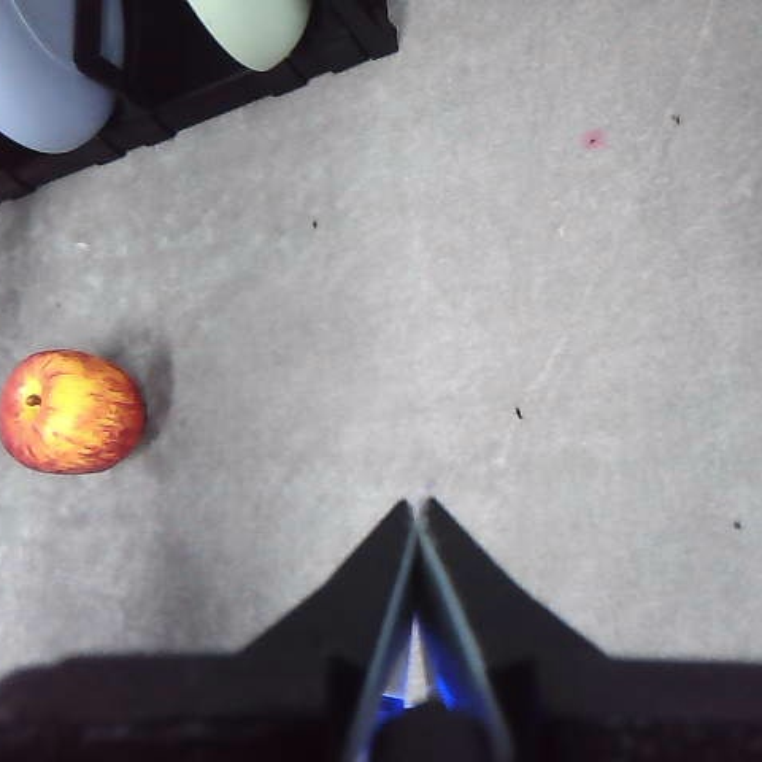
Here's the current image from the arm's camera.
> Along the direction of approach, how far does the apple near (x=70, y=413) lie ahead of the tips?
Roughly 9.6 inches.
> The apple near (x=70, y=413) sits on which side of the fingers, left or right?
Left.
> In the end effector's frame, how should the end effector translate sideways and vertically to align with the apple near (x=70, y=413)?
7.5 inches left; 3.4 inches down.
